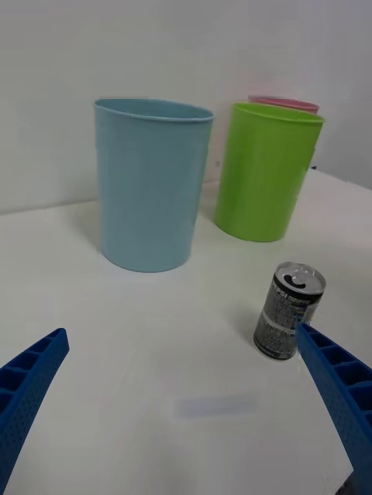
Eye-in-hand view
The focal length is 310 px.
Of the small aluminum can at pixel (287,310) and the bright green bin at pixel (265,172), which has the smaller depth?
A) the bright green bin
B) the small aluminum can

B)

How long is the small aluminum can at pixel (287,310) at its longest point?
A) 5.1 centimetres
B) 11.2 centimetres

B)

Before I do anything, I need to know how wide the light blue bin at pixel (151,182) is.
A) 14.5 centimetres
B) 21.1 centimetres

A)

